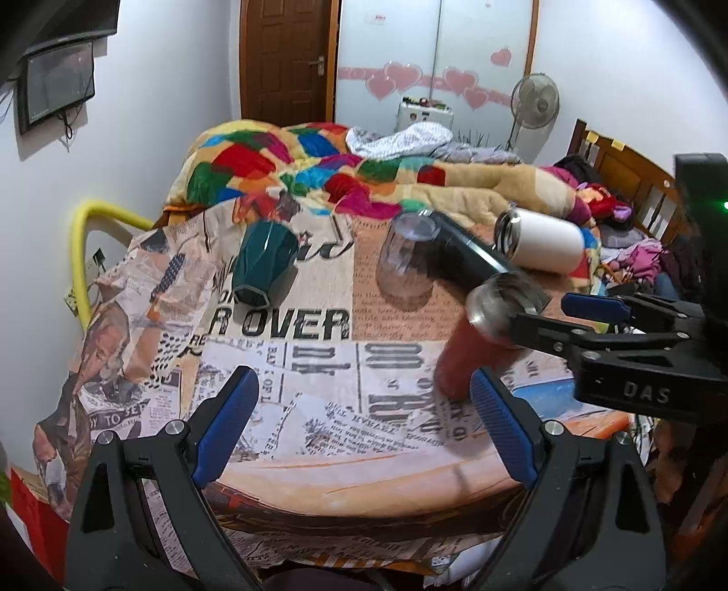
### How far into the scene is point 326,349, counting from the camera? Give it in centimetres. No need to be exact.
28 cm.

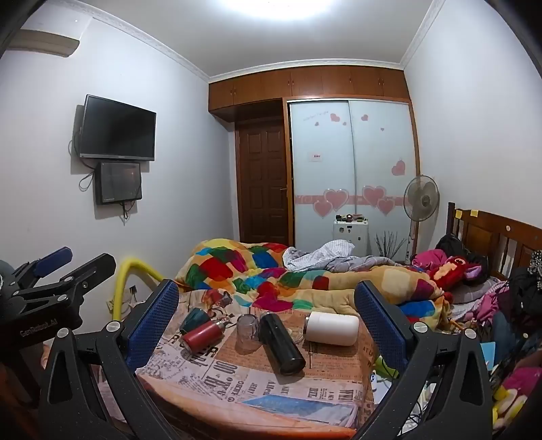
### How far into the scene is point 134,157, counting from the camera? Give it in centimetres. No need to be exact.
132 cm.

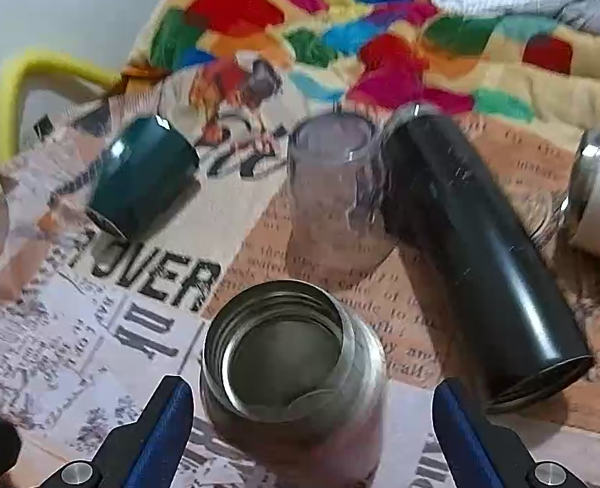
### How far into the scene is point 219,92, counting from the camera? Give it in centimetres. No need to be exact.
56 cm.

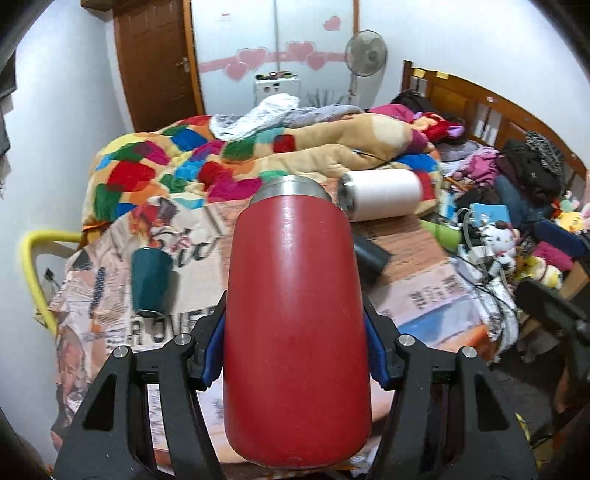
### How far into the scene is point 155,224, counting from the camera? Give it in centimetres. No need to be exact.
45 cm.

